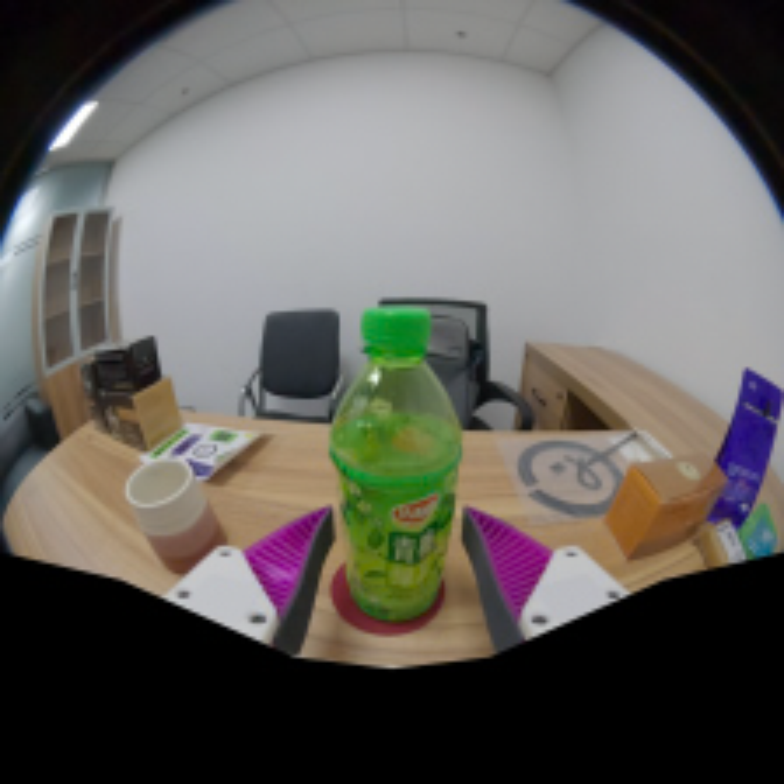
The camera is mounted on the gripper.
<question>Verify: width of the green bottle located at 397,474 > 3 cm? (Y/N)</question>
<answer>Y.</answer>
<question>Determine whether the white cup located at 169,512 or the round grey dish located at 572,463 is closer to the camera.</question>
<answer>white cup</answer>
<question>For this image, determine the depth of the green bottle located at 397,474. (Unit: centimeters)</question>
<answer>11.9</answer>
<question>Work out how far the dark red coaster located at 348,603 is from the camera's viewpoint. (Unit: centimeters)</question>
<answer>18.4</answer>
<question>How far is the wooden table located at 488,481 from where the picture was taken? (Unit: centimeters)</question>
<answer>33.4</answer>
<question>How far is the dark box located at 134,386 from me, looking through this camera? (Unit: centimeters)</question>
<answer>32.4</answer>
